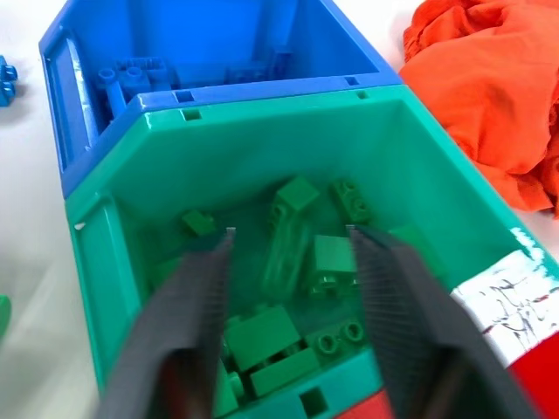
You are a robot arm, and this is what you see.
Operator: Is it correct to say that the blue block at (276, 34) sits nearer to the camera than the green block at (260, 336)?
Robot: no
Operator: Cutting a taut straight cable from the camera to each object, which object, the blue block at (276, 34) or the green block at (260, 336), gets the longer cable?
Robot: the blue block
